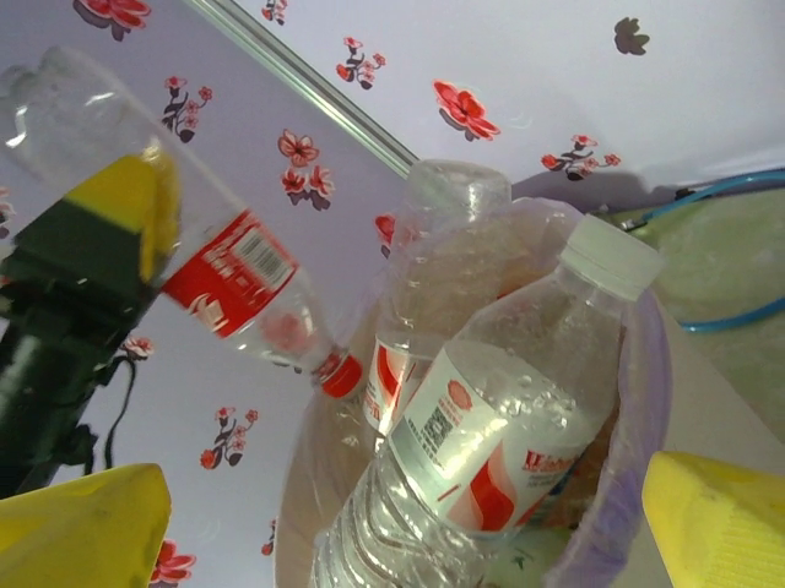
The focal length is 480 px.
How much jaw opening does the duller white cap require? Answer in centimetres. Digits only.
2.1
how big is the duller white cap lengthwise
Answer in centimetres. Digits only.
3.0
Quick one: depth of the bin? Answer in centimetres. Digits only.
32.6
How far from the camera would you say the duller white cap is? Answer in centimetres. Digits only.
16.1
